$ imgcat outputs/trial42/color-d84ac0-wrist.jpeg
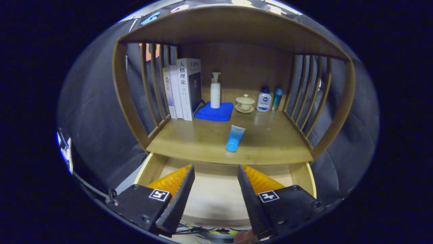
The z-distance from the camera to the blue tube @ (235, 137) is 29.1 cm.
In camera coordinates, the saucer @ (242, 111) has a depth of 46.2 cm.
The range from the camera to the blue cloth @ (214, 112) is 44.3 cm.
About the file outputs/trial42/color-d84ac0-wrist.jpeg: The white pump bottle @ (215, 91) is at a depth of 45.1 cm.
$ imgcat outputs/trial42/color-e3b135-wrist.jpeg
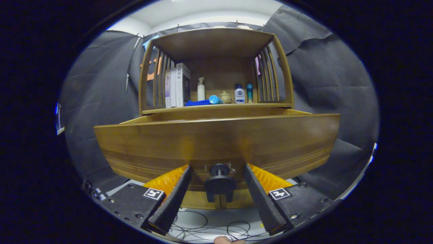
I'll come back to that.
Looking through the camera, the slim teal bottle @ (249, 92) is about 62.7 cm away.
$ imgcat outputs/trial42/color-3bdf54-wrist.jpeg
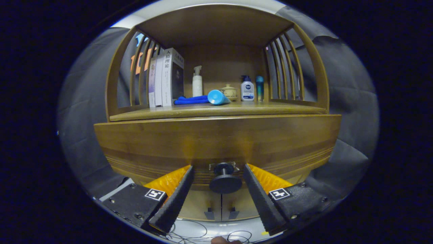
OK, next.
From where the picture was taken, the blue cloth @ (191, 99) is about 36.2 cm away.
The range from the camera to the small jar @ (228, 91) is 41.7 cm.
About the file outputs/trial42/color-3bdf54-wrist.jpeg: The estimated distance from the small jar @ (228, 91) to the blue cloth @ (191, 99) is 15.4 cm.
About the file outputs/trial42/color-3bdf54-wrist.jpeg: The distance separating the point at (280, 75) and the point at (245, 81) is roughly 16.7 cm.
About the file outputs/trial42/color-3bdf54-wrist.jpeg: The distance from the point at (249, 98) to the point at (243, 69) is 17.3 cm.
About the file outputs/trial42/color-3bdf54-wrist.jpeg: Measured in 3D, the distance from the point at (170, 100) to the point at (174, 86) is 7.3 cm.
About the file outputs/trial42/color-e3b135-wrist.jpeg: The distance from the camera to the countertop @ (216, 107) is 31.0 cm.
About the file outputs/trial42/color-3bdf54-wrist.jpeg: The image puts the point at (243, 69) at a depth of 46.1 cm.
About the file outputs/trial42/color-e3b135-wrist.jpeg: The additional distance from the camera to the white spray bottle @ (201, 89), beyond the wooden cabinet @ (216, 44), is 18.6 cm.
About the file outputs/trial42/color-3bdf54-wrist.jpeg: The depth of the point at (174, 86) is 37.1 cm.
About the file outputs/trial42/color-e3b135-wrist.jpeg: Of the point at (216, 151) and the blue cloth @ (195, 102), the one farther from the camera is the blue cloth @ (195, 102).
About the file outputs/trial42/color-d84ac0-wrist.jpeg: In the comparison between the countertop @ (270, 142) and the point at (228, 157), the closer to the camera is the point at (228, 157).
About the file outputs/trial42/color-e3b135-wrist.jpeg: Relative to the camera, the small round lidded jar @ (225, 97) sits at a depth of 57.6 cm.
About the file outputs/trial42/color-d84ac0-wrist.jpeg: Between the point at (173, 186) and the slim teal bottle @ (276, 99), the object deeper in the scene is the slim teal bottle @ (276, 99).
